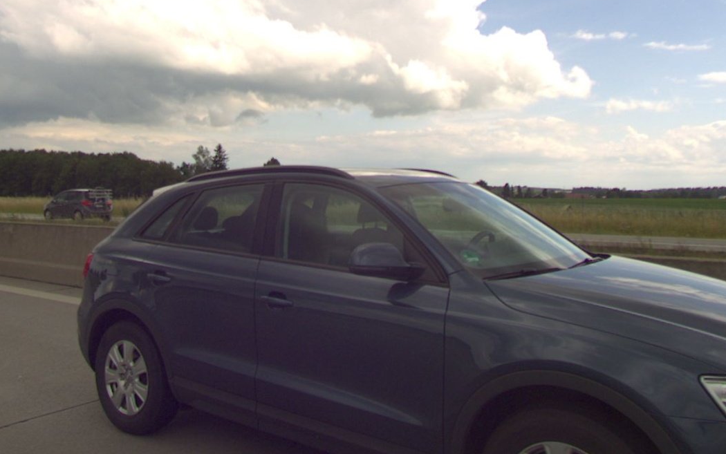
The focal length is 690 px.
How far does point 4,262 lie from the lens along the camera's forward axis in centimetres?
1135

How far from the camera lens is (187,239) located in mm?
5193

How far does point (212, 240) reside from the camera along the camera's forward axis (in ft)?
17.7

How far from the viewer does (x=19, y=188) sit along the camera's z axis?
516 centimetres
